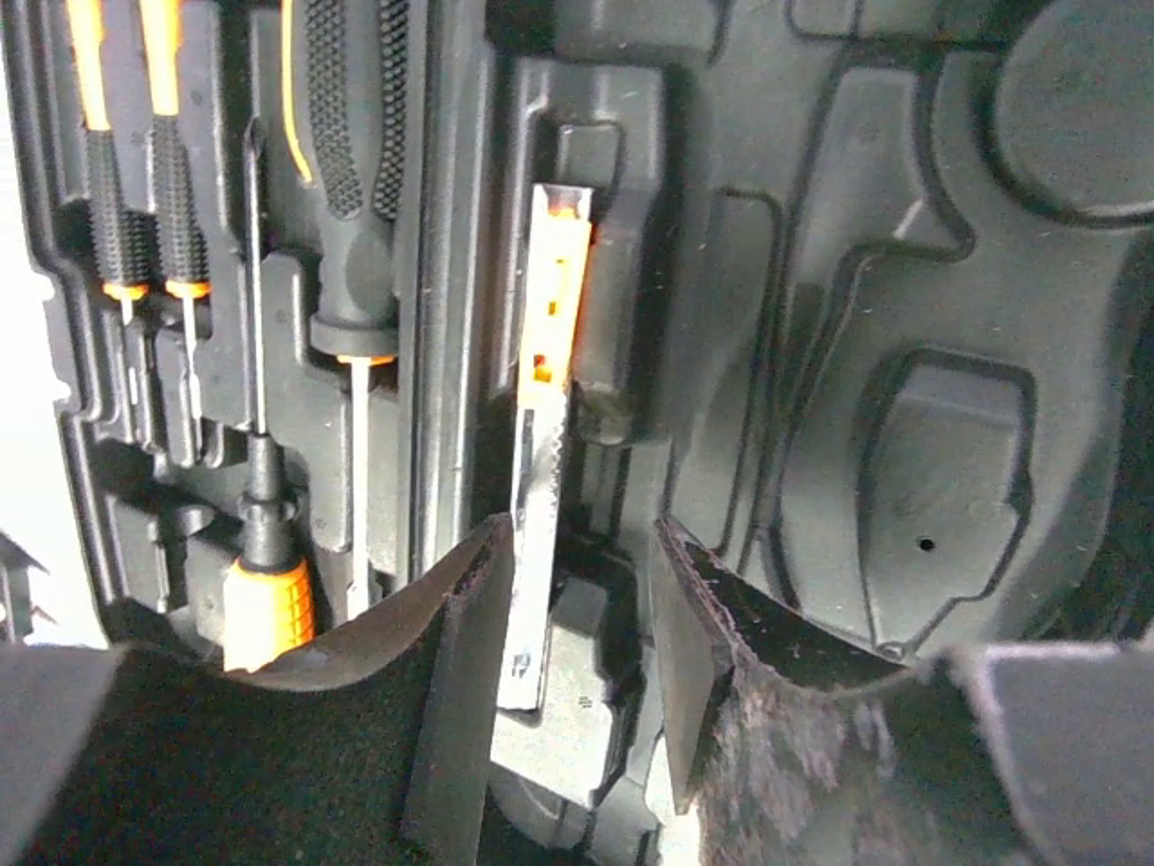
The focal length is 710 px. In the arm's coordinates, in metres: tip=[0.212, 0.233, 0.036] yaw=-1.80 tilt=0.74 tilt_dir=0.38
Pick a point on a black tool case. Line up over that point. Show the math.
Black tool case: pixel (862, 347)
Where the gripper would land: (623, 496)
Error right in the image ≈ 0.050 m
Error up in the image ≈ 0.039 m
Image right, in the arm's axes = (cos(yaw), sin(yaw)) = (cos(-1.80), sin(-1.80)) = (-0.227, -0.974)
Image up, in the arm's axes = (-sin(yaw), cos(yaw)) = (0.974, -0.227)
Move = error right × image right + error up × image up = 0.050 × (-0.227, -0.974) + 0.039 × (0.974, -0.227) = (0.027, -0.058) m
Target = tip + move = (0.212, 0.233) + (0.027, -0.058) = (0.239, 0.175) m
Distance to move = √(0.027² + (-0.058)²) = 0.064 m
Already lined up (within 0.02 m)? 0.064 ≥ 0.02, so no
